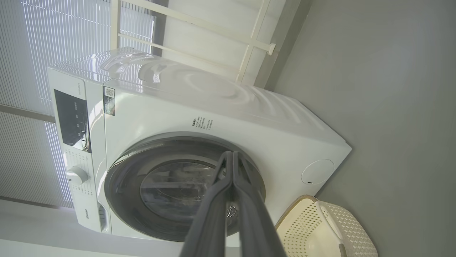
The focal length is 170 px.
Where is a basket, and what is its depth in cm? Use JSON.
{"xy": [320, 231], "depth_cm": 59.5}
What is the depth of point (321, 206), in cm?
46.2
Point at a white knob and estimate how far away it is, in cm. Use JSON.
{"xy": [76, 175], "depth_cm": 48.6}
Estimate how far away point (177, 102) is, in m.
0.419
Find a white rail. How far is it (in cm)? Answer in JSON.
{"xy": [247, 39], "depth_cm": 119.3}
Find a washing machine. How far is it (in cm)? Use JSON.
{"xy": [152, 115], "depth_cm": 42.4}
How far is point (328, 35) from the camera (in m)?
0.798
